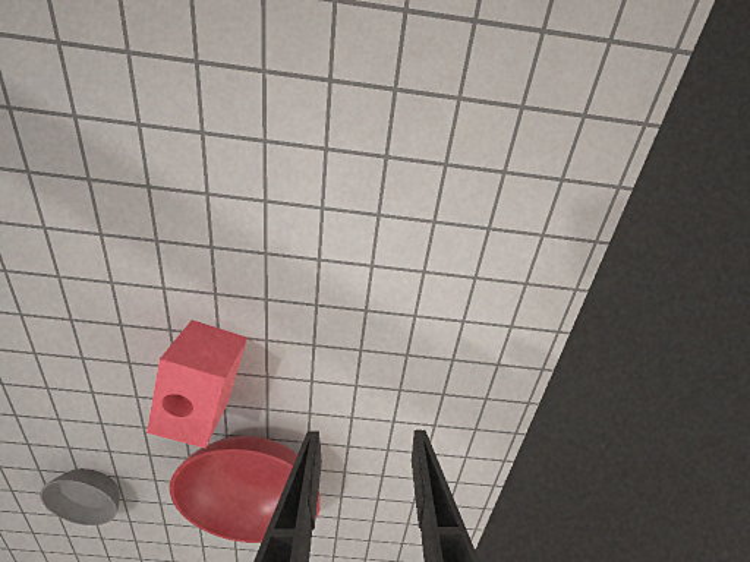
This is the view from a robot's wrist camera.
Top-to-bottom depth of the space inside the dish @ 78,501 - 12mm
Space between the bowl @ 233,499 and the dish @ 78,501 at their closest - 70mm
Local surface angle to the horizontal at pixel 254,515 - 52°
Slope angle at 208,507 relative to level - 58°
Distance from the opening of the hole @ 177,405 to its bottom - 12mm
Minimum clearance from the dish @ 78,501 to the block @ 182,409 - 123mm
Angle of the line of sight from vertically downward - 27°
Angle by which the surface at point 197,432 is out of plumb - 90°
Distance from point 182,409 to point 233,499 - 132mm
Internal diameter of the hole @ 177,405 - 19mm
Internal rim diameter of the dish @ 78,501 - 58mm
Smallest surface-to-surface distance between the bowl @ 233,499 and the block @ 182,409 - 12mm
